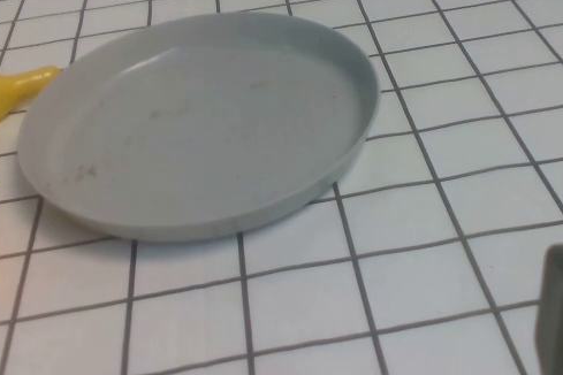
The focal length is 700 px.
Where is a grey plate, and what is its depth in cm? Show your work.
Position in the image: (200, 120)
Edges: (21, 171), (378, 86)
Size in pixels = sqrt((378 - 21)^2 + (171 - 86)^2) = 367 px
Physical size ≈ 19.4 cm
Distance = focal length * physical size / size in pixels = 700 * 19.4 / 367 = 37.0 cm
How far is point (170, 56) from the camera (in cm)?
45.6
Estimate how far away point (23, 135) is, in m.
0.38
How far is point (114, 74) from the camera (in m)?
0.44
